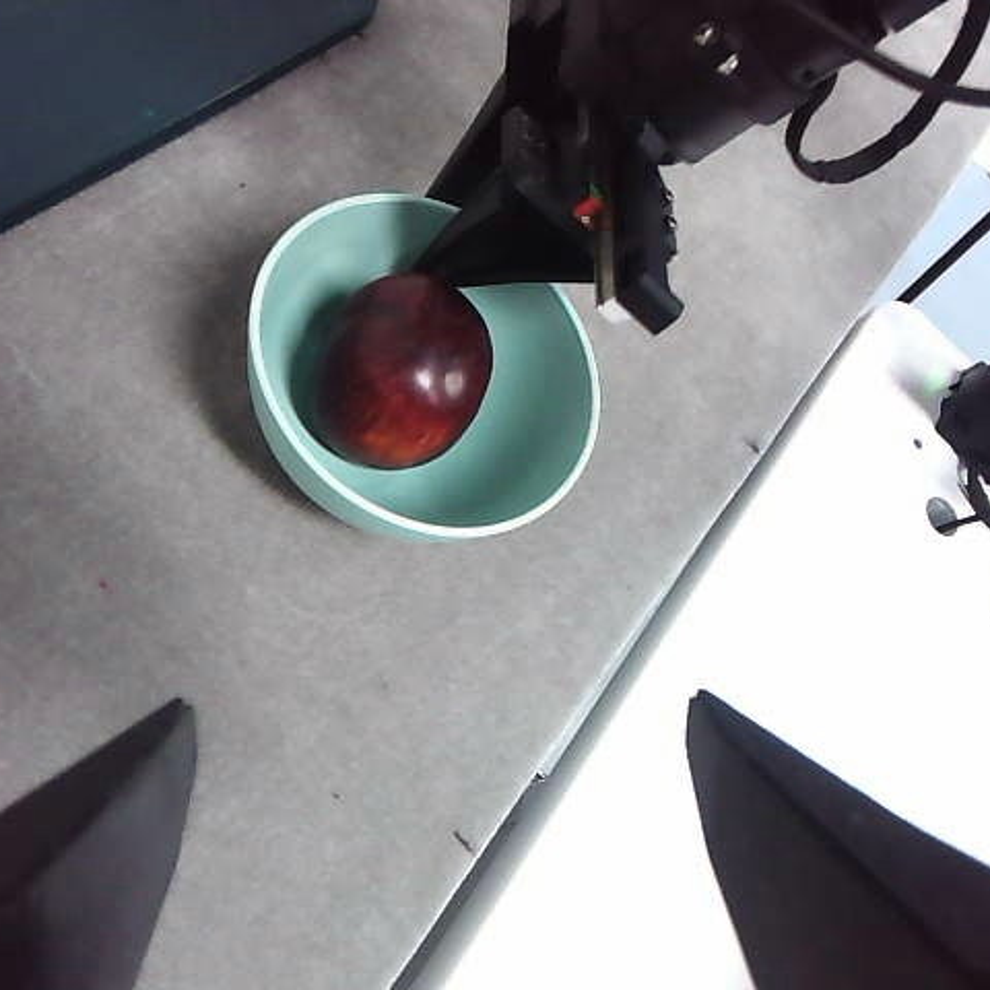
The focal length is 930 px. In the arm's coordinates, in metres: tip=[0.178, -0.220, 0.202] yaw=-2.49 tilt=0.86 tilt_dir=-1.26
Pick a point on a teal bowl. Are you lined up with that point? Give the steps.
Teal bowl: pixel (531, 444)
Spot straight below the gripper: (232, 841)
Error right in the picture ≈ 0.085 m
Error up in the picture ≈ 0.129 m
Picture right, in the arm's axes = (cos(yaw), sin(yaw)) = (cos(-2.49), sin(-2.49)) = (-0.795, -0.606)
Picture up, in the arm's axes = (-sin(yaw), cos(yaw)) = (0.606, -0.795)
Move = error right × picture right + error up × picture up = 0.085 × (-0.795, -0.606) + 0.129 × (0.606, -0.795) = (0.011, -0.154) m
Target = tip + move = (0.178, -0.220) + (0.011, -0.154) = (0.189, -0.374) m
Length of the move = √(0.011² + (-0.154)²) = 0.154 m
Lined up (within 0.02 m)? 0.154 ≥ 0.02, so no
